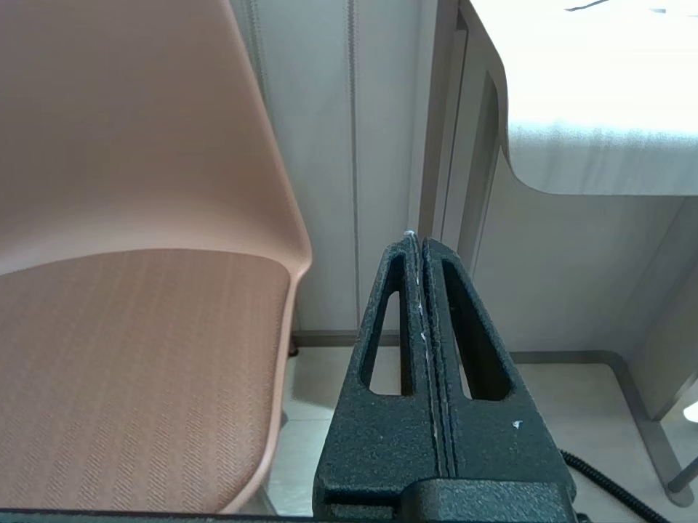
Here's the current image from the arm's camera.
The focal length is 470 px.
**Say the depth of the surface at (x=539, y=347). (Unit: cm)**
117.2 centimetres

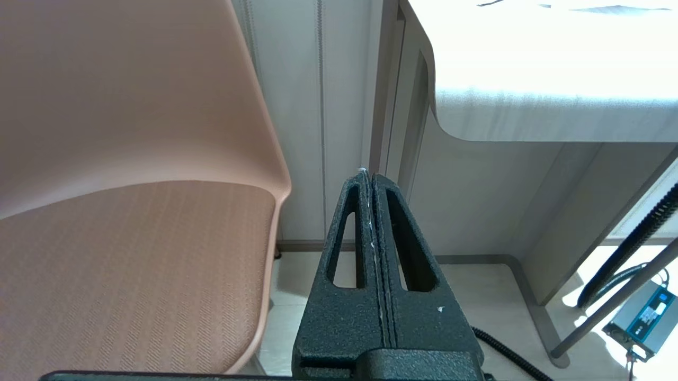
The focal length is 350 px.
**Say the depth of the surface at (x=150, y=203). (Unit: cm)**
67.2 centimetres

